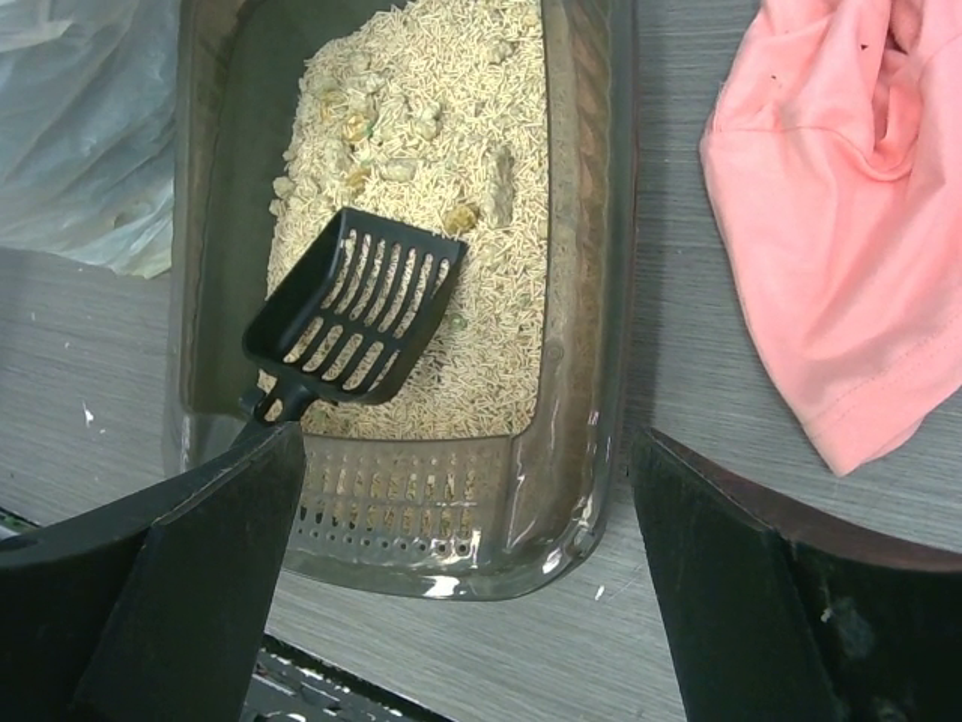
Which direction, right or left, would you tug the cloth near (833, 139) to get it farther from the middle of the image?
=> right
Which side of the image has the cloth near (833, 139) in it, left or right?
=> right
